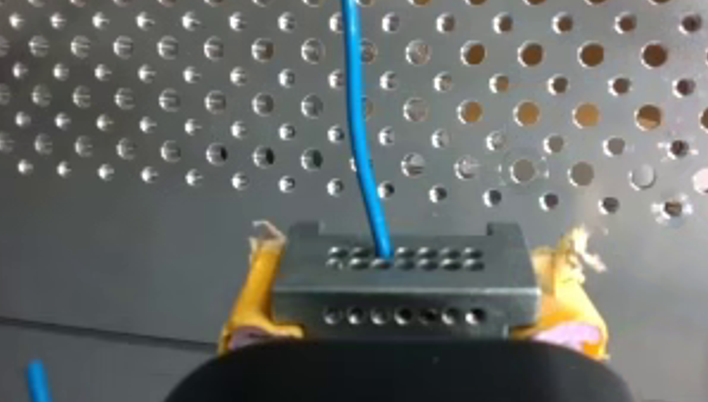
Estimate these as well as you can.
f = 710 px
Q1. Tell me if the grey connector @ x=400, y=284 is farther away than the point at x=597, y=5.
A1. no

Q2. the depth at the point at x=34, y=167 in centimetres?
A2. 31.4cm.

Q3. Looking at this photo, is the point at x=336, y=189 farther from the camera than the point at x=378, y=241?
A3. yes

Q4. Quick one: depth of the point at x=231, y=29 in centimetres?
A4. Close to 27.7cm.

Q5. how far apart the point at x=438, y=205 and the grey connector @ x=400, y=284
(Unit: centimetres)
A5. approx 15.1cm

Q6. How far apart are the point at x=231, y=29 and the point at x=378, y=241 in real space, point to point in centimetres?
A6. I get 17.9cm.

Q7. Give me the depth of the point at x=72, y=305. (Unit: centimetres)
A7. I'd estimate 31.6cm.

